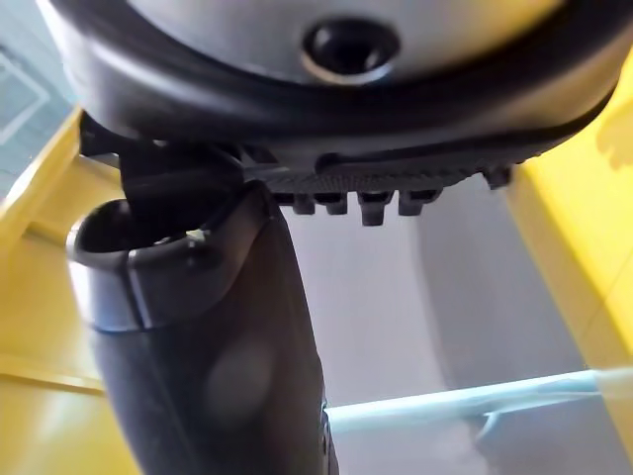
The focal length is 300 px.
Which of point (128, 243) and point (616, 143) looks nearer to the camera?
point (128, 243)

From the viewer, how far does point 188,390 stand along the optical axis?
53 mm

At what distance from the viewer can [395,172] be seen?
7.4 cm

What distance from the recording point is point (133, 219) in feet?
0.21

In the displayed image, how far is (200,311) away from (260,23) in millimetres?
45

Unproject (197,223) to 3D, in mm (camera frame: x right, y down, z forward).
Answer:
(-27, -4, 65)

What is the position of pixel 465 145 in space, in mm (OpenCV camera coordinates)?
(29, -20, 61)

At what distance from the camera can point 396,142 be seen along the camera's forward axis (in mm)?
59

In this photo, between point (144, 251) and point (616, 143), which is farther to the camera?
point (616, 143)

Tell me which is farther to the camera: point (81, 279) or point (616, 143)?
point (616, 143)

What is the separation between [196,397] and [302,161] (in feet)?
0.17

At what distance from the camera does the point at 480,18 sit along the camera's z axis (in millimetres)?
44

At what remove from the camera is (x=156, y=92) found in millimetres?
50

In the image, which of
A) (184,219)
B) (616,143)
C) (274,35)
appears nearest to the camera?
(274,35)

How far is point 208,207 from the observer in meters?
0.06

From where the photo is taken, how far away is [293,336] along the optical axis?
0.07 m

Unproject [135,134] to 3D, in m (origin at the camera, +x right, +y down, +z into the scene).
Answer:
(-0.038, -0.022, 0.060)

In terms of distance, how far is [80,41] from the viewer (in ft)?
0.15

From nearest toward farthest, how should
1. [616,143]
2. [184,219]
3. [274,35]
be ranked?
[274,35] → [184,219] → [616,143]

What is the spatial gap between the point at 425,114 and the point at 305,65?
2.3 cm

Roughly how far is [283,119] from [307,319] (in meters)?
0.05

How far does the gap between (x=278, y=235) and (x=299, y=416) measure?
4.5cm

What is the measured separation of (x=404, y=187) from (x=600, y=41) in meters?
0.05
